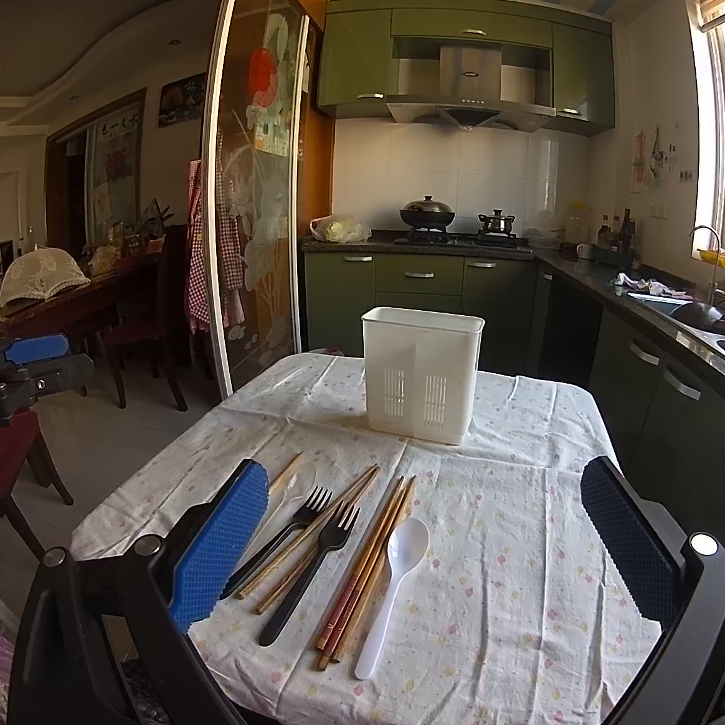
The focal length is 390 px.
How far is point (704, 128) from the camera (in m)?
1.085
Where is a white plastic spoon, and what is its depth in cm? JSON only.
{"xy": [407, 547], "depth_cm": 32.9}
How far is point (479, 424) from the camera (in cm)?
54.0
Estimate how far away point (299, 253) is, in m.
1.980
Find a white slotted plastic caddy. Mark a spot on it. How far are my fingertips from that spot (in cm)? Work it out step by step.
Where the fingertips would meet: pixel (423, 465), depth ≈ 12.9 cm
White slotted plastic caddy: pixel (421, 375), depth ≈ 46.4 cm
Ahead = object depth - fingertip depth = 46.4 - 12.9 = 33.5 cm
Right of the fingertips ≈ 0.0 cm
Down from the fingertips ≈ -1.7 cm
Straight-line distance = √(ahead² + right² + down²) = √(33.5² + 0.0² + (-1.7)²) = 33.5 cm
